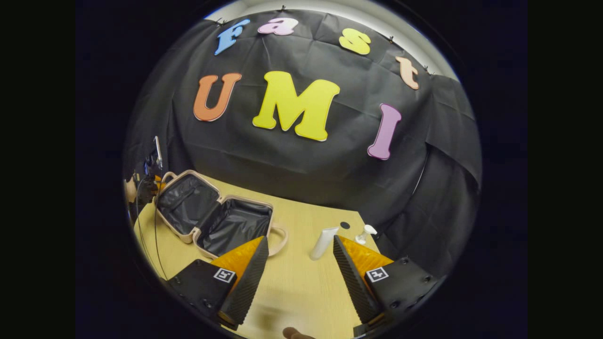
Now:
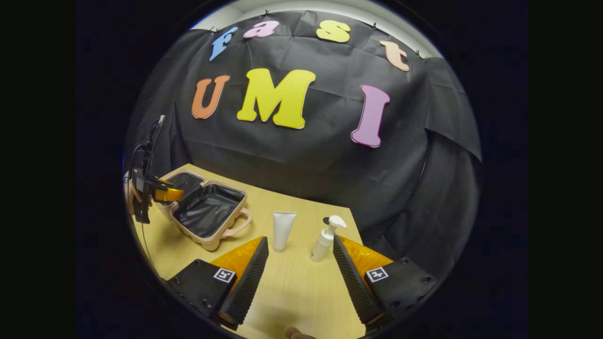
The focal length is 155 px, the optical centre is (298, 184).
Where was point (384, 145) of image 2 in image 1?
[391, 157]
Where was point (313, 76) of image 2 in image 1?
[337, 89]
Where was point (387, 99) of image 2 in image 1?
[399, 117]
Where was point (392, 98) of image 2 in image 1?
[403, 116]
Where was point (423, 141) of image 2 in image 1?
[422, 153]
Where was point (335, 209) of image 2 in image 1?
[347, 215]
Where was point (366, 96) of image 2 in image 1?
[383, 115]
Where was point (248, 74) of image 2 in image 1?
[266, 76]
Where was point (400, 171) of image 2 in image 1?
[402, 179]
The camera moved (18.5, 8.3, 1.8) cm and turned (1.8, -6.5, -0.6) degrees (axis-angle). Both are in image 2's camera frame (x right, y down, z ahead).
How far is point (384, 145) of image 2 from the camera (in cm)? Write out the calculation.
In image 1: (391, 157)
Lens distortion: too large to triangulate
Depth by eye ≈ 68.9 cm
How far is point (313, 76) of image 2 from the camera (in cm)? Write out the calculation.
In image 1: (337, 89)
Lens distortion: too large to triangulate
Depth by eye ≈ 58.3 cm
